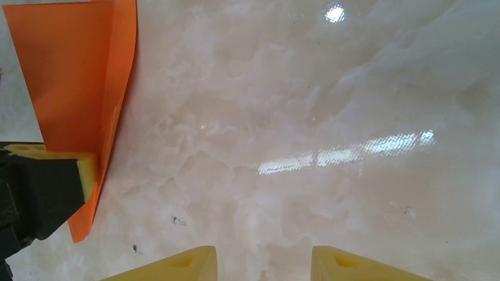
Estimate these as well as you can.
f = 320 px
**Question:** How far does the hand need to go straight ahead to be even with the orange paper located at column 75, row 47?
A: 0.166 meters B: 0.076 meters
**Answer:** A

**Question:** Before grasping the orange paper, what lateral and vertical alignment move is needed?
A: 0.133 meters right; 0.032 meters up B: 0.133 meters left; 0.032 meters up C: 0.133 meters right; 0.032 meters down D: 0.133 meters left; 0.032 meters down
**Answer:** B

